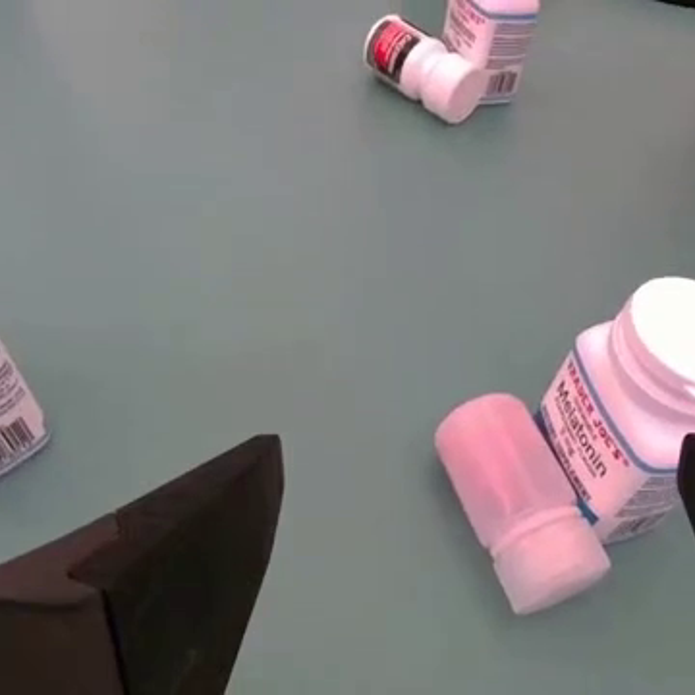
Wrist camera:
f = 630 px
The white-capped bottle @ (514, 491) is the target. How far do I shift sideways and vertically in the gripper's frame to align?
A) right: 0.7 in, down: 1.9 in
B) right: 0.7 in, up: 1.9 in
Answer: A
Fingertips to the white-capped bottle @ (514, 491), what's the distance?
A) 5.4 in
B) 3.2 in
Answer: B
